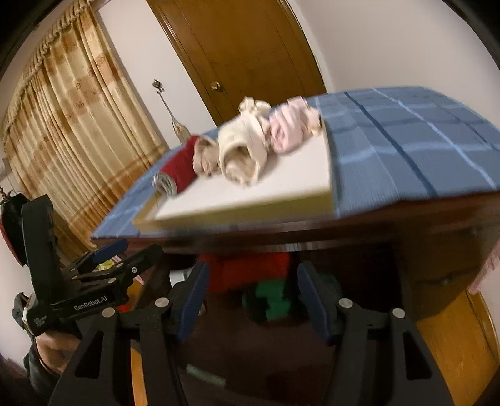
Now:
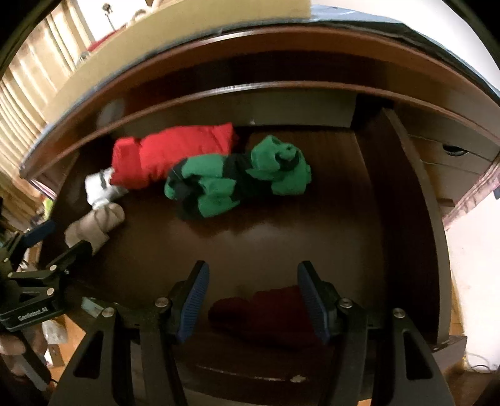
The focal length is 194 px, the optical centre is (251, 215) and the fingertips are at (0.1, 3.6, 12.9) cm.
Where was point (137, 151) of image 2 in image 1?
[218, 269]
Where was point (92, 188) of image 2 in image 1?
[175, 279]
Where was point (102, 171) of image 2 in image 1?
[185, 272]
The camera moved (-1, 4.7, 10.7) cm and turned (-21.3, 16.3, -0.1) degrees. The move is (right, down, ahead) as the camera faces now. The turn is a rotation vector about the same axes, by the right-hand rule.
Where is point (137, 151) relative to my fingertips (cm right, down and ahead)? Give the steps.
In image 1: (218, 269)
Lens distortion: too large to triangulate
Estimated depth ≈ 17.4 cm
Right of the camera ≈ -12.3 cm
Down from the camera ≈ -6.8 cm
From the fingertips = (right, down, depth) − fingertips = (-12.3, -6.8, 17.4) − (0.1, 3.6, 12.9) = (-12.4, -10.4, 4.5) cm
Would the fingertips close on that exact spot? no
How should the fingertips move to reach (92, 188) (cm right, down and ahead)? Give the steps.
In image 1: (175, 279)
Lens distortion: too large to triangulate
Estimated depth ≈ 19.8 cm
Right of the camera ≈ -21.8 cm
Down from the camera ≈ -3.7 cm
From the fingertips = (right, down, depth) − fingertips = (-21.8, -3.7, 19.8) − (0.1, 3.6, 12.9) = (-21.9, -7.3, 6.9) cm
Would the fingertips close on that exact spot? no
